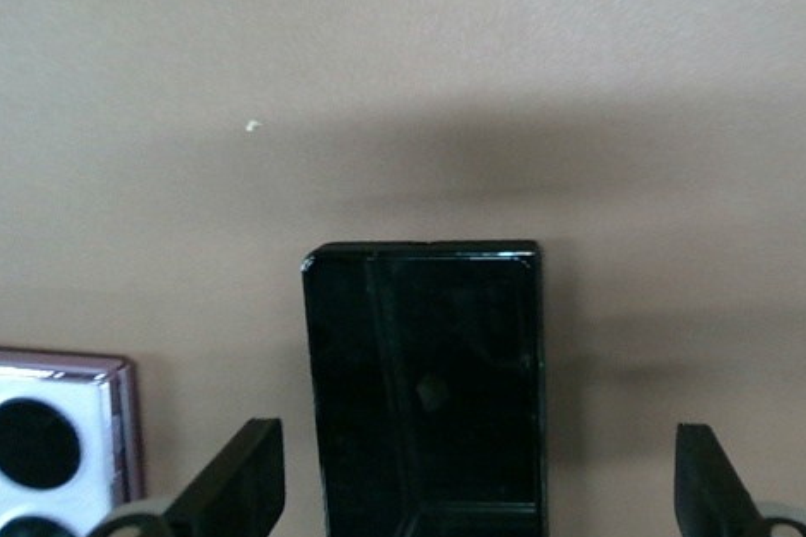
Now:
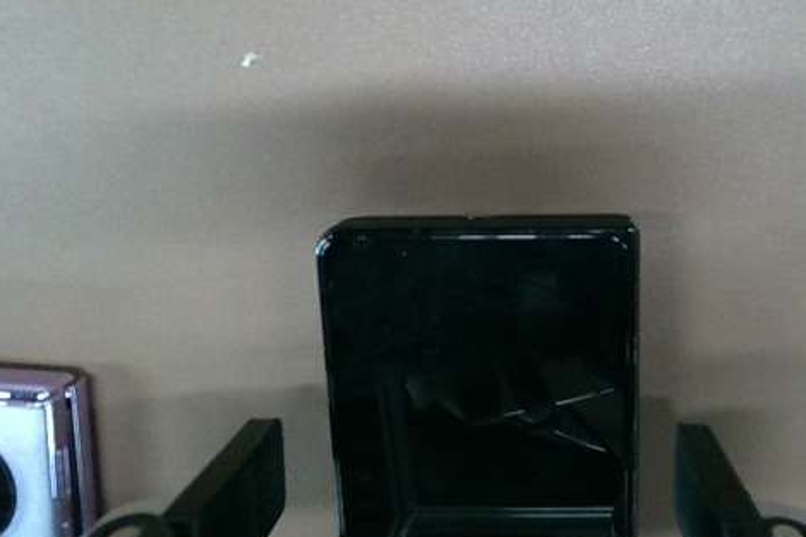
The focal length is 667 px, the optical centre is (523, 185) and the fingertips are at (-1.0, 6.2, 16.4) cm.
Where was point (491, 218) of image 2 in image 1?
[432, 243]
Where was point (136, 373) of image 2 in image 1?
[170, 359]
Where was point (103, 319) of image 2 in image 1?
[143, 318]
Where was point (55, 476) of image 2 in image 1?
[110, 436]
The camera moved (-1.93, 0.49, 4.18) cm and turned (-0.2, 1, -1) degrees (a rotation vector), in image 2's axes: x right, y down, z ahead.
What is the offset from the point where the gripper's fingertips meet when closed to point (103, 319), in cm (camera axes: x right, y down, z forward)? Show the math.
In image 1: (143, 318)
Lens distortion: small
Without the rotation = (143, 318) rotated by (0.2, -1, 1) degrees = (125, 310)
Disparity in x = 125 - 103 = 22 px
Pixels from centre = 125 - 523 = -398 px
Depth = (focal length * move right - pixels from centre * move ahead) / disparity = (667 * (-1.93) - (-398) * 4.18) / 22 = (-1287.31 - (-1663.64)) / 22 = 376.33 / 22 = 17.1 cm
Right of the camera = (x - centre x) * depth / focal length = (103 - 523) * 17.1 / 667 = -10.8 cm
Down from the camera = (y - centre y) * depth / focal length = (319 - 185) * 17.1 / 667 = 3.4 cm
Offset = (right, down, depth) - fingertips = (-10.8, 3.4, 17.1) - (-1.0, 6.2, 16.4) = (-9.8, -2.8, 0.7) cm
Is that point where the fingertips would close? no
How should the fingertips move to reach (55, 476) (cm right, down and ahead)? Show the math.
In image 1: (110, 436)
Lens distortion: small
Without the rotation = (110, 436) rotated by (0.2, -1, 1) degrees = (90, 429)
Disparity in y = 429 - 476 = -47 px
Pixels from centre = 429 - 185 = 244 px
Depth = (focal length * move down - pixels from centre * move ahead) / disparity = (667 * 0.49 - 244 * 4.18) / (-47) = (326.83 - 1019.92) / (-47) = -693.09 / (-47) = 14.7 cm
Right of the camera = (x - centre x) * depth / focal length = (55 - 523) * 14.7 / 667 = -10.3 cm
Down from the camera = (y - centre y) * depth / focal length = (476 - 185) * 14.7 / 667 = 6.4 cm
Offset = (right, down, depth) - fingertips = (-10.3, 6.4, 14.7) - (-1.0, 6.2, 16.4) = (-9.3, 0.2, -1.7) cm
Is that point where the fingertips would close? no
